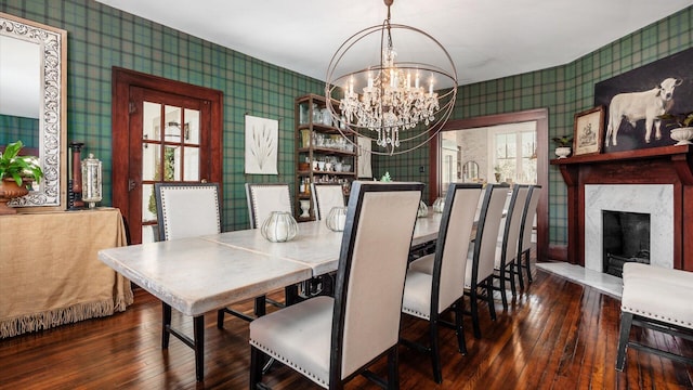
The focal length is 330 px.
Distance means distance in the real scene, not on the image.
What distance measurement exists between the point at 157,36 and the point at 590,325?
4.45 meters

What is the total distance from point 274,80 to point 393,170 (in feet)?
8.86

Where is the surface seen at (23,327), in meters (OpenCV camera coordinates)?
(-2.15, 0.88, 2.22)

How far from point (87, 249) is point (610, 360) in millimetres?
3526

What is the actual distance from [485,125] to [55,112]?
5.04 m

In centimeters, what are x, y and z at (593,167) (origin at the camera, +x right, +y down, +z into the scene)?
(292, -33, 394)

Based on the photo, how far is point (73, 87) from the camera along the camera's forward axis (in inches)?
109

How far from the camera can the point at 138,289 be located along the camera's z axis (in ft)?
10.3

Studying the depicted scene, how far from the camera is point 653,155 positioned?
3.02 m

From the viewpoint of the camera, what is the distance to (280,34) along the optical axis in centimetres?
343

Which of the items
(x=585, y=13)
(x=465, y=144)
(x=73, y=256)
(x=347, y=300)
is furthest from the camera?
(x=465, y=144)

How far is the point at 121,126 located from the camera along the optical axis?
10.0ft

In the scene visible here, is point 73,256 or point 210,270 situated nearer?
point 210,270

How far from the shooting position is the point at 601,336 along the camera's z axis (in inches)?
87.1

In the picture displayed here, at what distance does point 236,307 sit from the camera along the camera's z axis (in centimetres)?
273

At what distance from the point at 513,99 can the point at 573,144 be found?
1.05 m

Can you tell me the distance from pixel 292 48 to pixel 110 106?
6.29 ft

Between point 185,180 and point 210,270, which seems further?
point 185,180

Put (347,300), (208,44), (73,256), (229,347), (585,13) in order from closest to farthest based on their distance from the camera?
(347,300), (229,347), (73,256), (585,13), (208,44)

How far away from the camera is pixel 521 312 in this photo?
2623 mm

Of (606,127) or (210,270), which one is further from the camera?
(606,127)

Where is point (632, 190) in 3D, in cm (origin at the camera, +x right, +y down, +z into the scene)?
(300, -5, 349)

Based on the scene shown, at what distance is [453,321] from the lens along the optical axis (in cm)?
243
